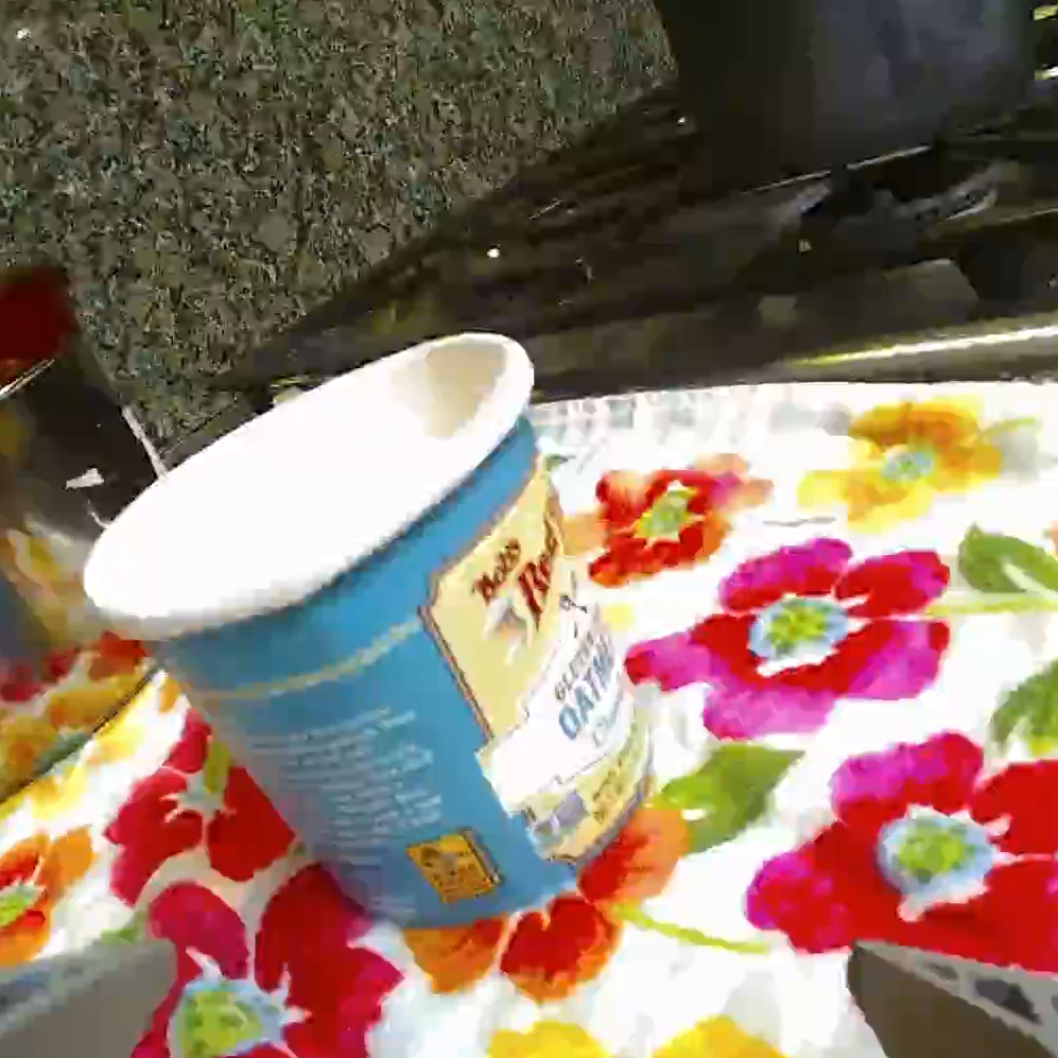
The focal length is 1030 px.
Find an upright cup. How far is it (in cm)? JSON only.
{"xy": [398, 632], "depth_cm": 15.1}
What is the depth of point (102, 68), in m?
0.581
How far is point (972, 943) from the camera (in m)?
0.142
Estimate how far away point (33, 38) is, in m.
0.548
